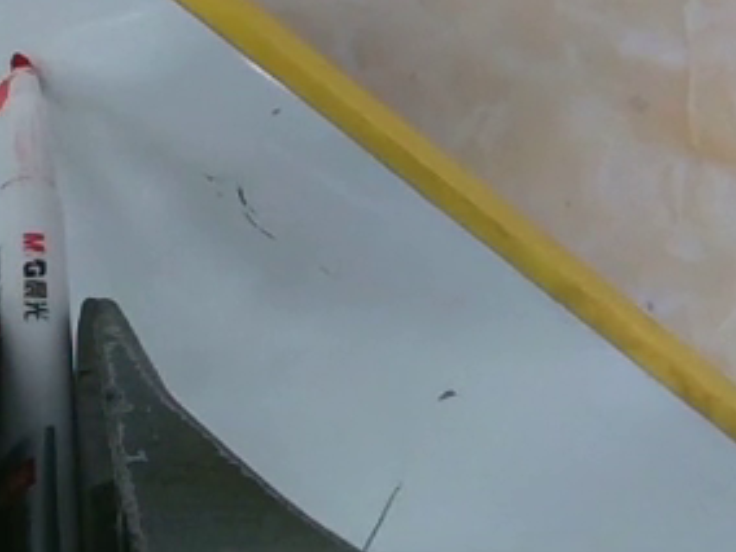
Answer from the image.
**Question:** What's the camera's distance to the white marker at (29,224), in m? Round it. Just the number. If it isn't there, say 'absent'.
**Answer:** 0.14

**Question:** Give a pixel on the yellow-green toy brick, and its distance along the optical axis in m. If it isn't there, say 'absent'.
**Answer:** absent

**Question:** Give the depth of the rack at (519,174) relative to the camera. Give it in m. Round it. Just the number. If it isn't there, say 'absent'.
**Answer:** absent

